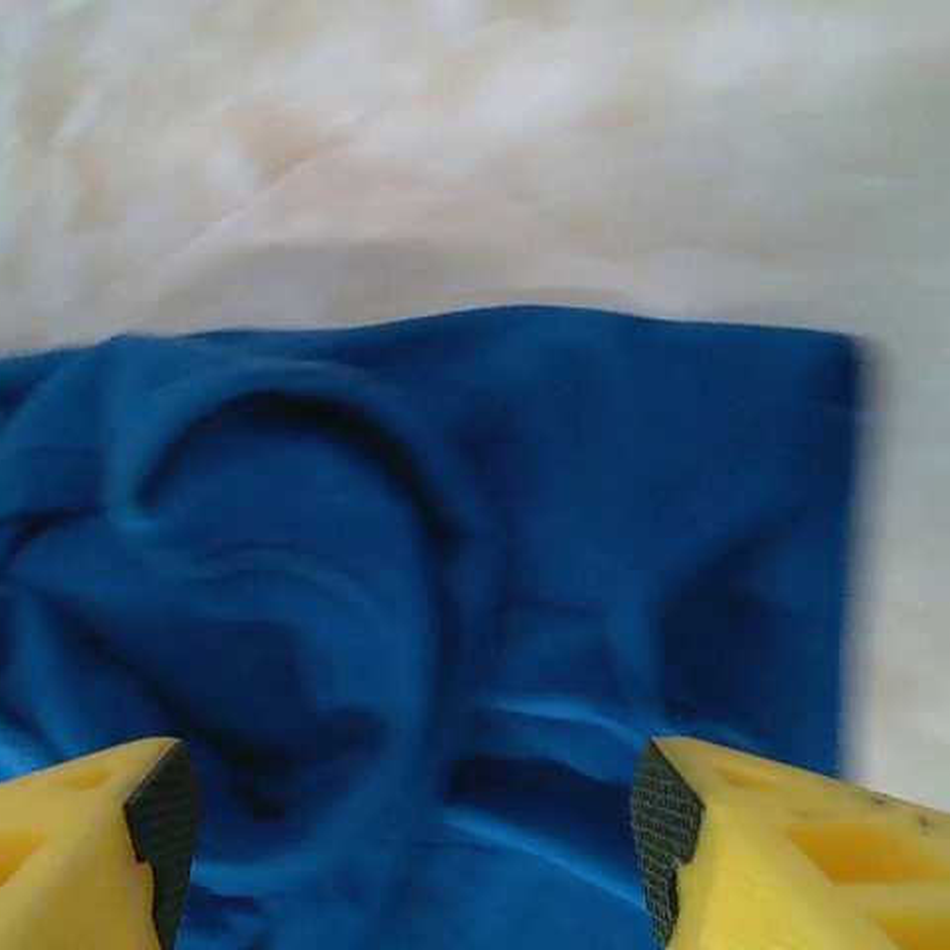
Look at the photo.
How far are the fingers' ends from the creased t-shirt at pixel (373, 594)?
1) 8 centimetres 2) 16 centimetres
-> 1)
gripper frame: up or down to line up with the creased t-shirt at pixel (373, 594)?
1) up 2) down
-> 2)
